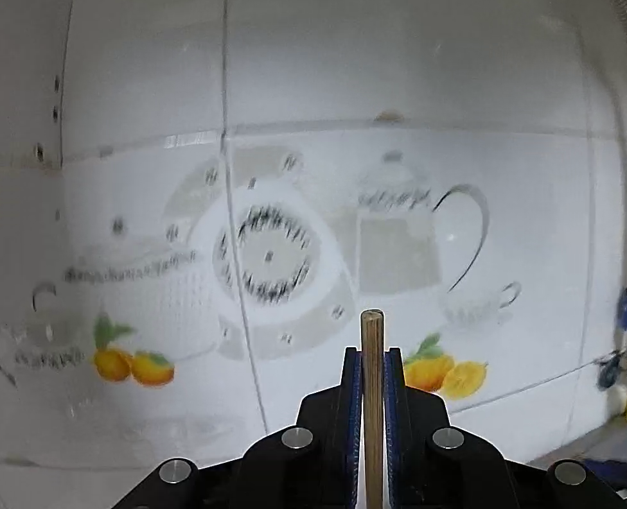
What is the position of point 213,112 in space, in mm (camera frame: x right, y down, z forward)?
(-69, -95, 249)

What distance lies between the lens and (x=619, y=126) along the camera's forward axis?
0.30m

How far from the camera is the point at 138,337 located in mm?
264

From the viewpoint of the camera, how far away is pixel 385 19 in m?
0.26

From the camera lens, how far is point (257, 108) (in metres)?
0.25

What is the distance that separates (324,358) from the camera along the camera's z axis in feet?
0.95

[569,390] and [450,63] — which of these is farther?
[569,390]

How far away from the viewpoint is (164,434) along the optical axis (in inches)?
11.01

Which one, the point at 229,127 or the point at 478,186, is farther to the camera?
the point at 478,186

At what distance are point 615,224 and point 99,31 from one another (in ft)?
1.63

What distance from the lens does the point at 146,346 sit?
266 millimetres

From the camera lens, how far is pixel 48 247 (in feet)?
0.79

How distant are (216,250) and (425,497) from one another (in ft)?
0.74

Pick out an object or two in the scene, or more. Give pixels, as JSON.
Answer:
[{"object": "wooden chopstick", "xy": [370, 331]}]

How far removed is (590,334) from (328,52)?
37.4 cm

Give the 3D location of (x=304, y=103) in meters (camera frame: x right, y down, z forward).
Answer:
(-0.009, -0.103, 0.258)

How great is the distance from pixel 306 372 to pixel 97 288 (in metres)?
0.17

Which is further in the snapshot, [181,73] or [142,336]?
[142,336]
